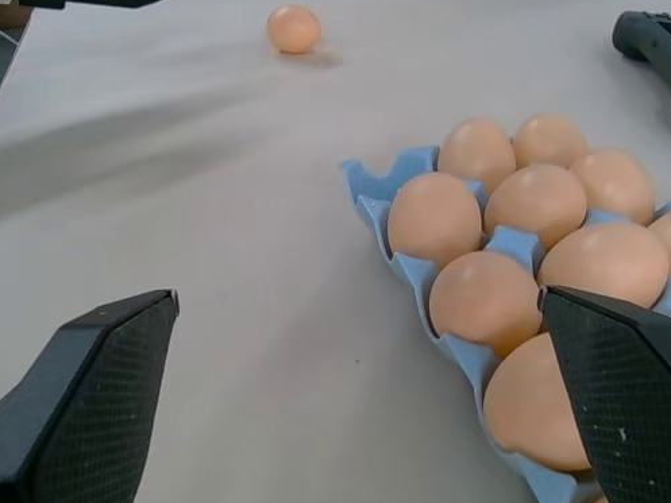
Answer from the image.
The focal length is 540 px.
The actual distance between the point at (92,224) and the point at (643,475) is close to 28.0 centimetres.
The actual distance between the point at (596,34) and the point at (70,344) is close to 61.3 centimetres.
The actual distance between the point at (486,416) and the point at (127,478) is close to 12.1 centimetres.
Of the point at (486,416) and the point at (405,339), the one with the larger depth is the point at (405,339).
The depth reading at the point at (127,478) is 7.6 centimetres.
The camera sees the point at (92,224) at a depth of 28.6 centimetres.
